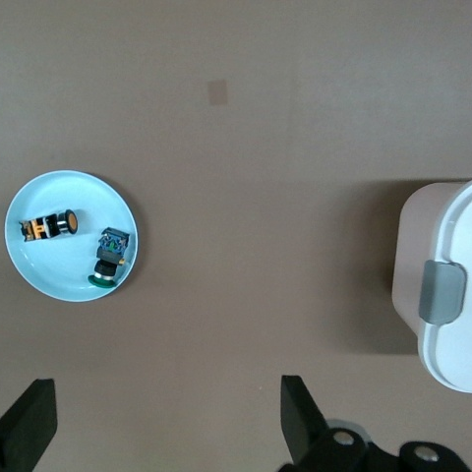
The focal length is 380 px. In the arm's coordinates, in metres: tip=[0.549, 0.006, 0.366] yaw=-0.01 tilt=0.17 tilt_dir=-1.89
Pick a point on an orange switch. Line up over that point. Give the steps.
Orange switch: at (50, 225)
Going straight down, the gripper lands at: (201, 219)
Error right in the picture ≈ -0.196 m
Error up in the picture ≈ -0.001 m
Picture right, in the arm's axes = (cos(yaw), sin(yaw)) = (cos(-0.01), sin(-0.01)) = (1.000, -0.010)
Picture up, in the arm's axes = (-sin(yaw), cos(yaw)) = (0.010, 1.000)
Move = error right × picture right + error up × picture up = -0.196 × (1.000, -0.010) + (-0.001) × (0.010, 1.000) = (-0.196, 0.001) m
New position = tip + move = (0.549, 0.006) + (-0.196, 0.001) = (0.353, 0.007) m
Distance to move = √((-0.196)² + 0.001²) = 0.196 m
Lined up before the move (within 0.02 m)? 0.196 ≥ 0.02, so no
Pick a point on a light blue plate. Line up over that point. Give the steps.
Light blue plate: at (54, 275)
Going straight down, the gripper lands at: (201, 219)
Error right in the picture ≈ -0.212 m
Error up in the picture ≈ -0.081 m
Picture right, in the arm's axes = (cos(yaw), sin(yaw)) = (cos(-0.01), sin(-0.01)) = (1.000, -0.010)
Picture up, in the arm's axes = (-sin(yaw), cos(yaw)) = (0.010, 1.000)
Move = error right × picture right + error up × picture up = -0.212 × (1.000, -0.010) + (-0.081) × (0.010, 1.000) = (-0.213, -0.079) m
New position = tip + move = (0.549, 0.006) + (-0.213, -0.079) = (0.336, -0.073) m
Distance to move = √((-0.213)² + (-0.079)²) = 0.227 m
Lined up before the move (within 0.02 m)? 0.227 ≥ 0.02, so no
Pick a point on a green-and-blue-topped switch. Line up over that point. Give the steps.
Green-and-blue-topped switch: at (111, 258)
Going straight down, the gripper lands at: (201, 219)
Error right in the picture ≈ -0.120 m
Error up in the picture ≈ -0.047 m
Picture right, in the arm's axes = (cos(yaw), sin(yaw)) = (cos(-0.01), sin(-0.01)) = (1.000, -0.010)
Picture up, in the arm's axes = (-sin(yaw), cos(yaw)) = (0.010, 1.000)
Move = error right × picture right + error up × picture up = -0.120 × (1.000, -0.010) + (-0.047) × (0.010, 1.000) = (-0.120, -0.046) m
New position = tip + move = (0.549, 0.006) + (-0.120, -0.046) = (0.429, -0.040) m
Distance to move = √((-0.120)² + (-0.046)²) = 0.129 m
Lined up before the move (within 0.02 m)? 0.129 ≥ 0.02, so no
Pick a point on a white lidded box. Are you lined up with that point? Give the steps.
White lidded box: at (467, 285)
Going straight down, the gripper lands at: (201, 219)
Error right in the picture ≈ 0.270 m
Error up in the picture ≈ -0.040 m
Picture right, in the arm's axes = (cos(yaw), sin(yaw)) = (cos(-0.01), sin(-0.01)) = (1.000, -0.010)
Picture up, in the arm's axes = (-sin(yaw), cos(yaw)) = (0.010, 1.000)
Move = error right × picture right + error up × picture up = 0.270 × (1.000, -0.010) + (-0.040) × (0.010, 1.000) = (0.270, -0.043) m
New position = tip + move = (0.549, 0.006) + (0.270, -0.043) = (0.819, -0.037) m
Distance to move = √(0.270² + (-0.043)²) = 0.273 m
Lined up (within 0.02 m)? 0.273 ≥ 0.02, so no
